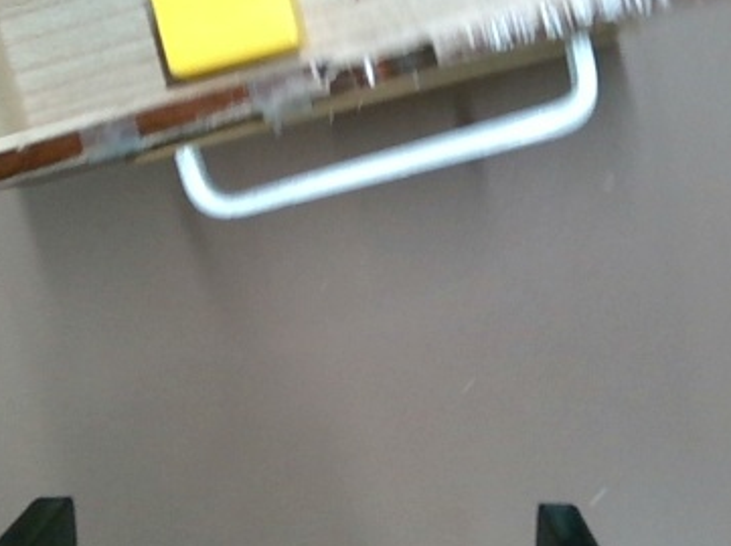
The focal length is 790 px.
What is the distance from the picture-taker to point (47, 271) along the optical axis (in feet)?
1.526

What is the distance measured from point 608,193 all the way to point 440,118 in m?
0.106

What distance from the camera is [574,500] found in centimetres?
47.6

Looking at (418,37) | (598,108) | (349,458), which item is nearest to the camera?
(418,37)

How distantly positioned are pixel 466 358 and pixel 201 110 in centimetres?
25.5

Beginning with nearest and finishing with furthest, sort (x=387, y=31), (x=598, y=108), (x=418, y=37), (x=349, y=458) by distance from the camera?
(x=418, y=37)
(x=387, y=31)
(x=598, y=108)
(x=349, y=458)

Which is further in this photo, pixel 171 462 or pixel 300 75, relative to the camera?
pixel 171 462

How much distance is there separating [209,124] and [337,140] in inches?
7.48

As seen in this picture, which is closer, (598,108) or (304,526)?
(598,108)

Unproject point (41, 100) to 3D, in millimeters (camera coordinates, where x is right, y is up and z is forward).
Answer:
(-140, 75, 334)

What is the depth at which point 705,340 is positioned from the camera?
46.1cm

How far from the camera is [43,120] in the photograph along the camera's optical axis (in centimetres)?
33.5

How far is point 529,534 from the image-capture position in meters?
0.480

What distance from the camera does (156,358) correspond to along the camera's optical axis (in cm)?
47.1

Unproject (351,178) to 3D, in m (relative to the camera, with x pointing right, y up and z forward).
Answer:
(-0.005, 0.035, 0.289)

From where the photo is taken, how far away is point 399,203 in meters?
0.455

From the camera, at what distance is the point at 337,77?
26.7 centimetres

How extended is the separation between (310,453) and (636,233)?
0.763 ft

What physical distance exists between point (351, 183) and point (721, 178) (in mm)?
265

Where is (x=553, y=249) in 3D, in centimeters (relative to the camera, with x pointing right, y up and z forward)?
(11.0, 1.4, 45.6)

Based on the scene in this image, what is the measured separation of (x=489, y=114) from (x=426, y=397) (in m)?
0.170

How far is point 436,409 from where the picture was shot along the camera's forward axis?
0.471 metres

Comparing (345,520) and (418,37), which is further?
(345,520)
